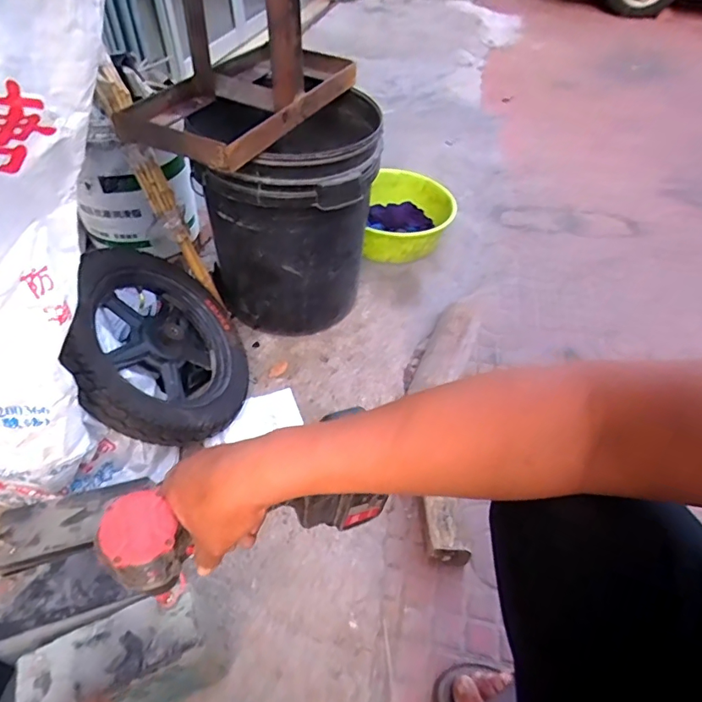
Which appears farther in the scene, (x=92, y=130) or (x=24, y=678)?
(x=92, y=130)

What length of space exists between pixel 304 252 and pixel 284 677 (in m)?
0.669

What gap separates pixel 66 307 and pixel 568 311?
1206 millimetres

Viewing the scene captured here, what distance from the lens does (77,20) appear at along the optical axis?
0.358m

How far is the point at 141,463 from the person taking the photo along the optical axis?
0.783 m

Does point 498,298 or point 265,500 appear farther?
point 498,298

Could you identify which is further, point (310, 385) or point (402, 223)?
point (402, 223)

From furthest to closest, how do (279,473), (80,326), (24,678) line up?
(80,326)
(24,678)
(279,473)

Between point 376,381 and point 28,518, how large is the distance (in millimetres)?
634

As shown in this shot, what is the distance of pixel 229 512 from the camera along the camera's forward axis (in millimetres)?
361

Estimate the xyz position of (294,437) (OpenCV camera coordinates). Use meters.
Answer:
(-0.041, 0.063, 0.355)

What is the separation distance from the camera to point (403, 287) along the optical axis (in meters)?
1.252

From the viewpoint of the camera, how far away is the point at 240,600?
27.43 inches

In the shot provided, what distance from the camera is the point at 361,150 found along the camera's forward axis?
2.660ft

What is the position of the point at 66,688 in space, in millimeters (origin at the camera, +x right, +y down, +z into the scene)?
(-280, 332, 480)

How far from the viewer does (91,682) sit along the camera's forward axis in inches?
18.98

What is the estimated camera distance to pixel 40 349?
1.646 ft

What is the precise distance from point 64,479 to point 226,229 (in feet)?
1.611

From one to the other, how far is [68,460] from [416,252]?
3.028ft

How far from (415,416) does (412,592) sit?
0.545 meters

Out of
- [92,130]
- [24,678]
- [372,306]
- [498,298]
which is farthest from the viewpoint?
[498,298]

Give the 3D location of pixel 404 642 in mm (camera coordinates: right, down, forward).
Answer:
(79, 427, 715)

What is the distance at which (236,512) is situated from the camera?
1.174 ft
